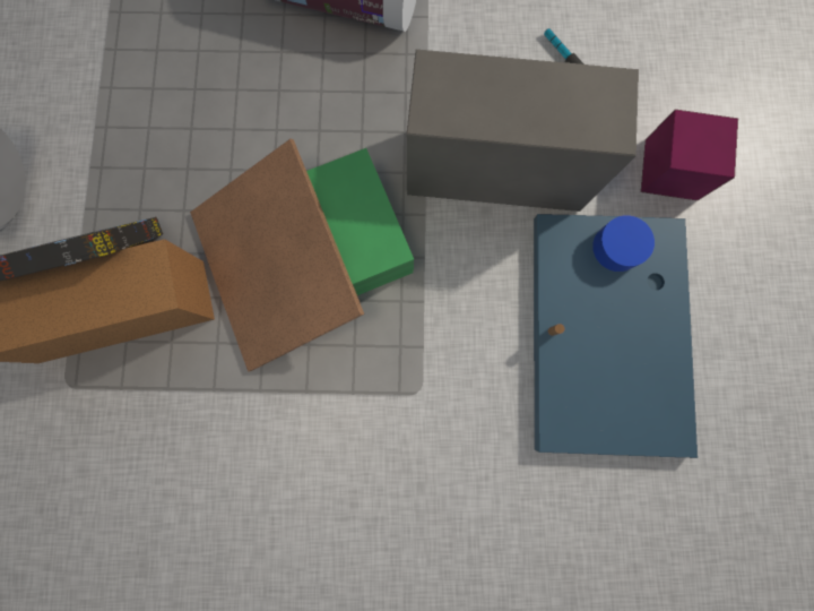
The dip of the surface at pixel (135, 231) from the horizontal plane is 90 deg.
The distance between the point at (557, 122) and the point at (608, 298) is 13.7 centimeters.
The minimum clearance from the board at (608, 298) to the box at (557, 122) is 0.7 centimeters.
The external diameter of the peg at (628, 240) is 3.7 centimeters.
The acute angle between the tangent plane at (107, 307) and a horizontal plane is 0 deg.
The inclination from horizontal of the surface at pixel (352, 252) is 0 deg.
